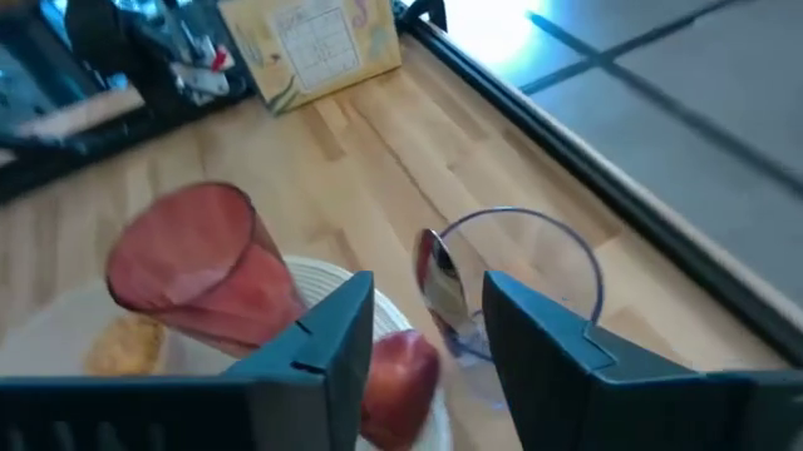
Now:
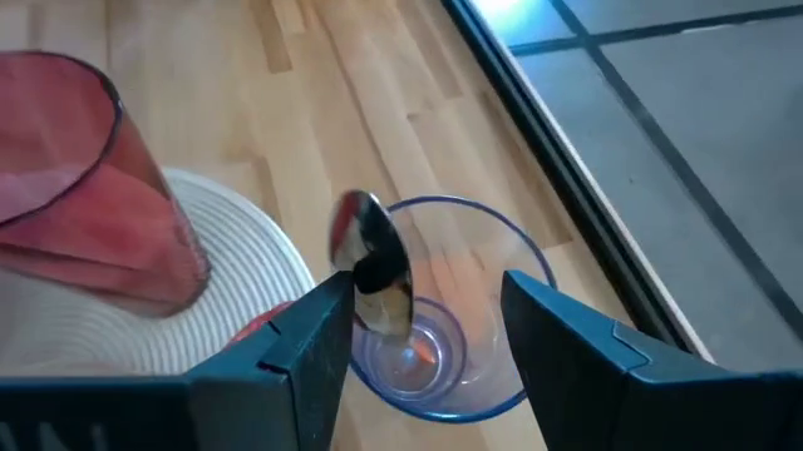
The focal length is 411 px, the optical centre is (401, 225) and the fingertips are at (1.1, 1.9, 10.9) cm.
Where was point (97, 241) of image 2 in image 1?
[246, 307]
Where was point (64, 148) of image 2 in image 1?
[209, 250]
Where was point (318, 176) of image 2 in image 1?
[387, 234]
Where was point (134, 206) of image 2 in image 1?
[269, 276]
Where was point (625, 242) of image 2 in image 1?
[675, 227]
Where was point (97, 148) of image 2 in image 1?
[241, 239]
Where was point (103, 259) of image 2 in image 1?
[251, 321]
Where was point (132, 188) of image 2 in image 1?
[267, 263]
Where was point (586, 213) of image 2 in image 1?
[629, 209]
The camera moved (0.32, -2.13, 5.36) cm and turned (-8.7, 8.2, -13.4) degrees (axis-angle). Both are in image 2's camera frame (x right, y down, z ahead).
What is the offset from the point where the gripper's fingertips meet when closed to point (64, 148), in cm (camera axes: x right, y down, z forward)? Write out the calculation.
Same point in image 1: (209, 250)
Lens distortion: small
With the camera's turn undone = (209, 250) rotated by (8.7, -8.2, 13.4) degrees = (136, 130)
Shift in x = 136 - 64 = 72 px
Pixels from centre = 136 - 401 = -265 px
Depth = (focal length × move right - pixels from centre × move ahead) / shift = (411 × 0.32 - (-265) × 5.36) / 72 = (131.52 - (-1420.4)) / 72 = 1551.92 / 72 = 21.6 cm
Right of the camera ≈ -18.0 cm
Down from the camera ≈ -4.1 cm
From the fingertips = (right, down, depth) - fingertips = (-18.0, -4.1, 21.6) - (1.1, 1.9, 10.9) = (-19.1, -6.0, 10.7) cm
Would the fingertips close on that exact spot? no
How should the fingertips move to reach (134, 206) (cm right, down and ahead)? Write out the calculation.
Same point in image 1: (269, 276)
Lens distortion: small
With the camera's turn undone = (269, 276) rotated by (8.7, -8.2, 13.4) degrees = (200, 174)
Shift in x = 200 - 134 = 66 px
Pixels from centre = 200 - 401 = -201 px
Depth = (focal length × move right - pixels from centre × move ahead) / shift = (411 × 0.32 - (-201) × 5.36) / 66 = (131.52 - (-1077.36)) / 66 = 1208.88 / 66 = 18.3 cm
Right of the camera = (x - centre x) × depth / focal length = (134 - 401) × 18.3 / 411 = -11.9 cm
Down from the camera = (y - centre y) × depth / focal length = (206 - 225) × 18.3 / 411 = -0.8 cm
From the fingertips = (right, down, depth) - fingertips = (-11.9, -0.8, 18.3) - (1.1, 1.9, 10.9) = (-13.0, -2.7, 7.4) cm
Would the fingertips close on that exact spot? no
